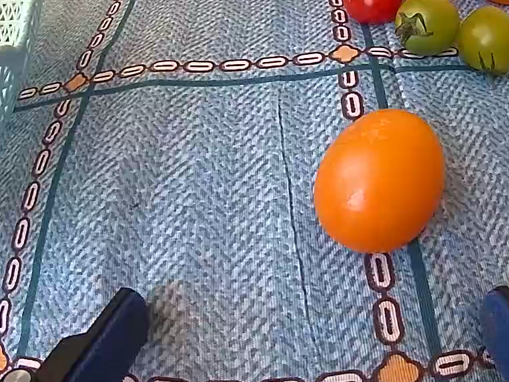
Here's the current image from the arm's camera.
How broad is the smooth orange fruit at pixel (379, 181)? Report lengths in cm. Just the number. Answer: 3.3
